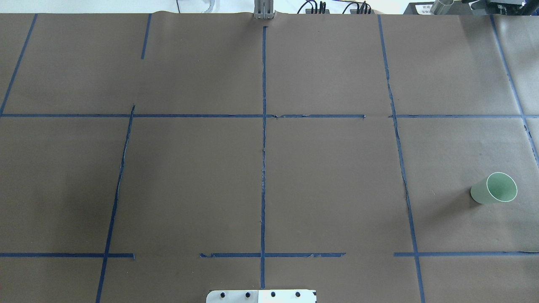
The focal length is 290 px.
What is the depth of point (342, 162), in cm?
85.1
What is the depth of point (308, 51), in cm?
98.5
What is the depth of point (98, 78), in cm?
94.1
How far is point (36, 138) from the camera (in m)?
0.862
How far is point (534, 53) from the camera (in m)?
0.985
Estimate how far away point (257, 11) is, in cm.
100.2
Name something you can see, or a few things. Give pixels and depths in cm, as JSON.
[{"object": "aluminium frame post", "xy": [263, 9], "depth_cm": 99.0}, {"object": "small metal cup", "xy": [439, 7], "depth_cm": 107.4}]
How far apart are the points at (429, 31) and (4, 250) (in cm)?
144.1
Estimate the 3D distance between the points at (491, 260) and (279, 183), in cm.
58.4
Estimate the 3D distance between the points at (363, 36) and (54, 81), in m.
1.029
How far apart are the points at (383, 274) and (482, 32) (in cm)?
90.1
